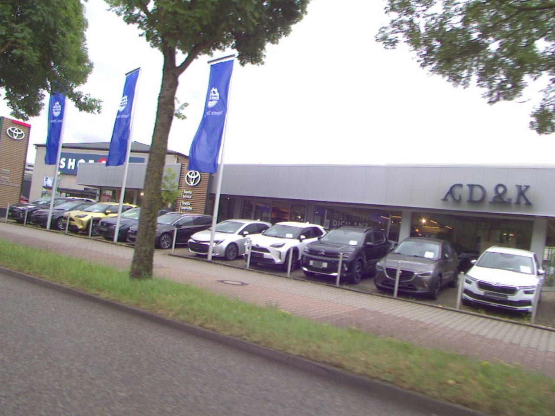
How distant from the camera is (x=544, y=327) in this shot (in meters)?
9.13

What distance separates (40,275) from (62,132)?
14464mm

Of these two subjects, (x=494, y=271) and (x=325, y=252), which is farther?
(x=325, y=252)

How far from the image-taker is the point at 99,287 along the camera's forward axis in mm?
7217

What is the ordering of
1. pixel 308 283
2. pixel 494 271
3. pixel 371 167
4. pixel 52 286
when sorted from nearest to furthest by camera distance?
pixel 52 286 < pixel 494 271 < pixel 308 283 < pixel 371 167

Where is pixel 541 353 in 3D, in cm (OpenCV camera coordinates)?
(441, 233, 677)

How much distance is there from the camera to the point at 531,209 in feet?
44.0

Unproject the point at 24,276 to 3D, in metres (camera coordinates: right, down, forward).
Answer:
(-4.65, 1.24, 8.09)

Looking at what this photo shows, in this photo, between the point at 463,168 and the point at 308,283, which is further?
the point at 463,168

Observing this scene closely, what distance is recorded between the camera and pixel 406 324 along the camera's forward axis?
778 cm

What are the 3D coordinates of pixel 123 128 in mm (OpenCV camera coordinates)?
(-6341, -3147, 18265)

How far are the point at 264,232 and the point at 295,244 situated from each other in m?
1.55

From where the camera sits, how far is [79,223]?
785 inches

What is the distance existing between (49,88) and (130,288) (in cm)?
864

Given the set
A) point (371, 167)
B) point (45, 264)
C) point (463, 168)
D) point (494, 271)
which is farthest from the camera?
point (371, 167)

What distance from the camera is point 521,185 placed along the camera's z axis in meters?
13.5

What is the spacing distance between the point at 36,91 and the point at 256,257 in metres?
8.04

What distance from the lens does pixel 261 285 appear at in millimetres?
10658

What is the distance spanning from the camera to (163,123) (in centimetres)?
766

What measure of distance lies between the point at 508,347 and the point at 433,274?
443cm

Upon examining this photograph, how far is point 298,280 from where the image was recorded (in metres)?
12.4

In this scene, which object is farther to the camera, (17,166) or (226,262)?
(17,166)

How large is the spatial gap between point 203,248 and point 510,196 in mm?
10595
